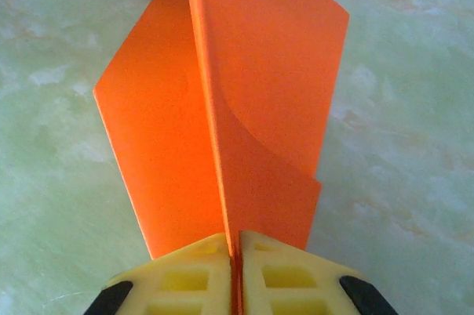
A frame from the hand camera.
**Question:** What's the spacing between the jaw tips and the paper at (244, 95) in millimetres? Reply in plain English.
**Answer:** The paper at (244, 95) sits 63 millimeters from the gripper's fingertips.

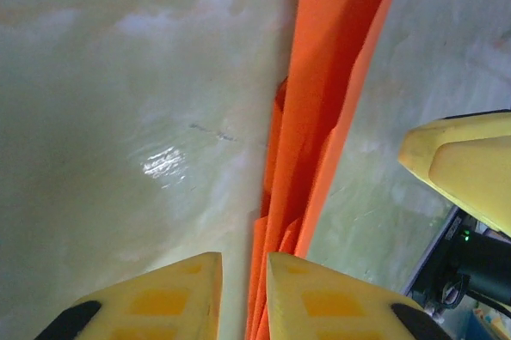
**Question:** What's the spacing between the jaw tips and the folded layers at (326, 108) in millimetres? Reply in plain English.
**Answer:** The folded layers at (326, 108) sits 75 millimeters from the gripper's fingertips.

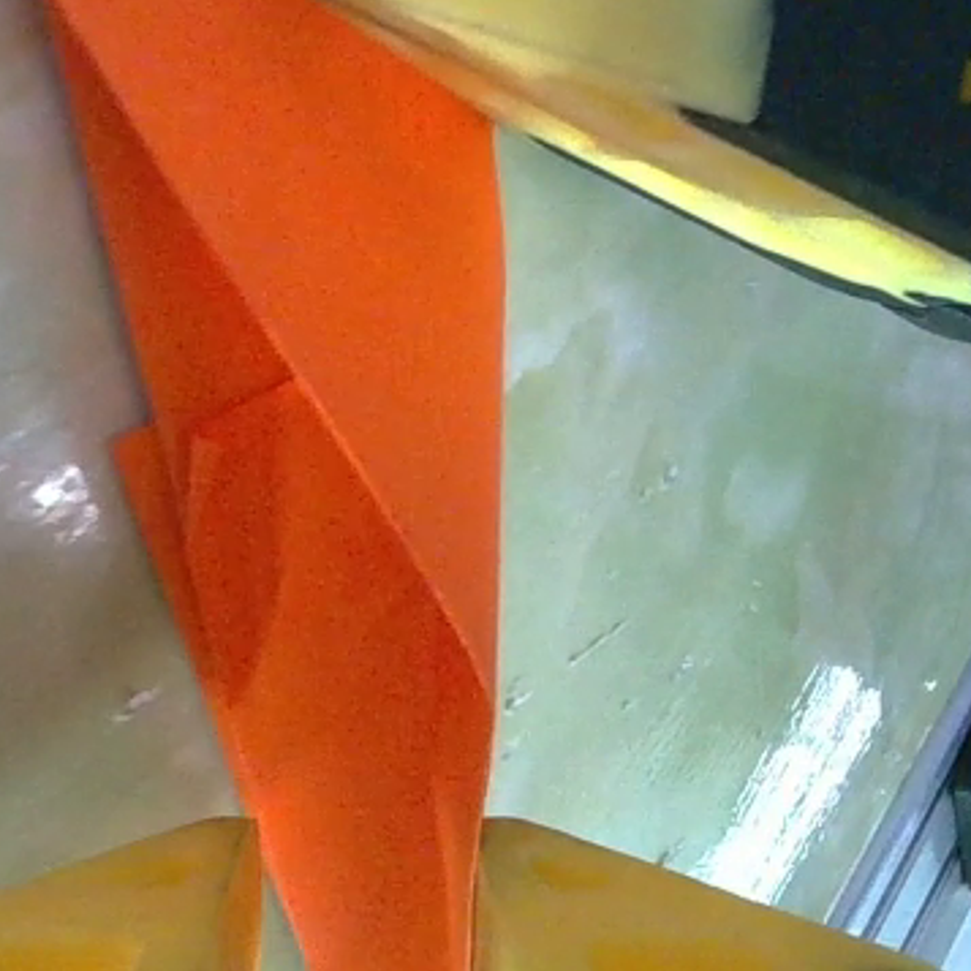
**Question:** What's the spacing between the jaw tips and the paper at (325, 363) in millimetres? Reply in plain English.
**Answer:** The paper at (325, 363) sits 39 millimeters from the gripper's fingertips.

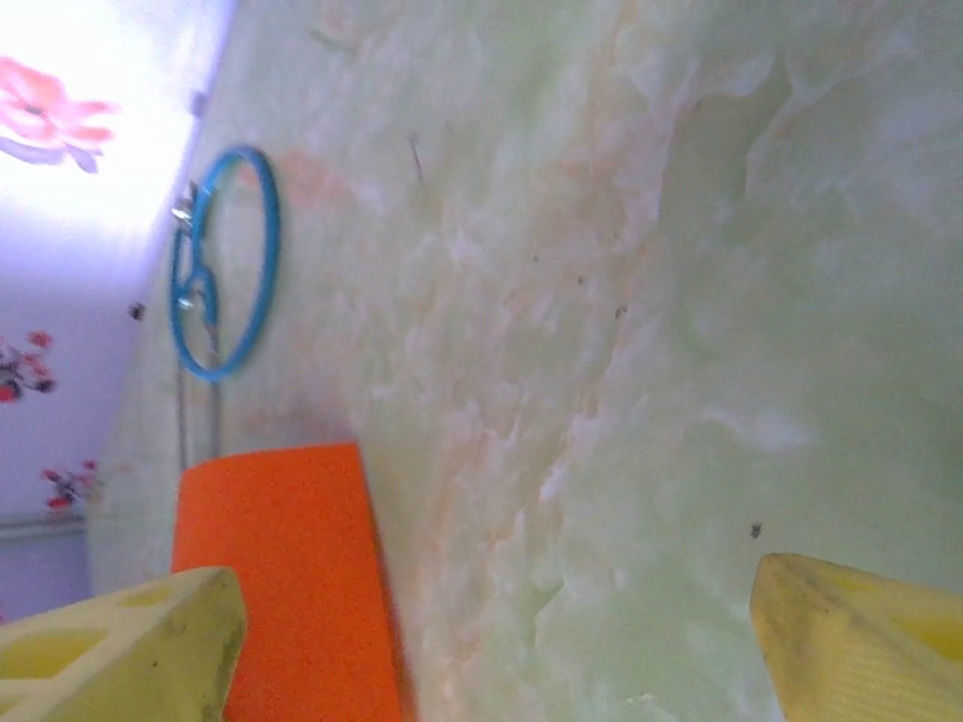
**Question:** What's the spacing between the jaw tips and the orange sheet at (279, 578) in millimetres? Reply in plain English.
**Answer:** The orange sheet at (279, 578) sits 178 millimeters from the gripper's fingertips.

